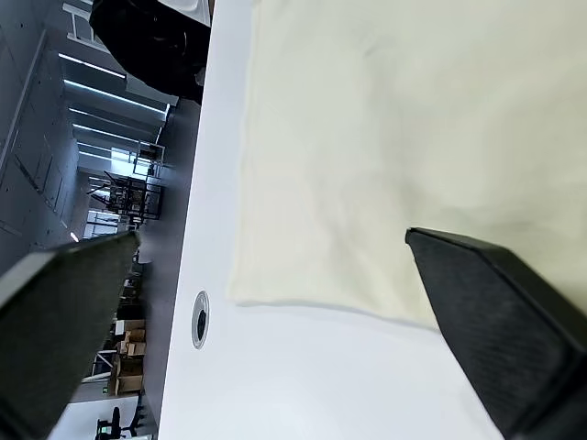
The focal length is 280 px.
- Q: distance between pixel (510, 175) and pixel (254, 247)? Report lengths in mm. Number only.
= 214
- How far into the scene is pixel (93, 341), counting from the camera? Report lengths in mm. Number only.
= 71
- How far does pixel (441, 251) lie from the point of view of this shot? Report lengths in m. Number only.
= 0.076
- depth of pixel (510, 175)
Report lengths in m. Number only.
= 0.096
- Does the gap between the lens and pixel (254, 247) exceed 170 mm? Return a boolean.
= true
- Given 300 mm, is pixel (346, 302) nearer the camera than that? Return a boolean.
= true
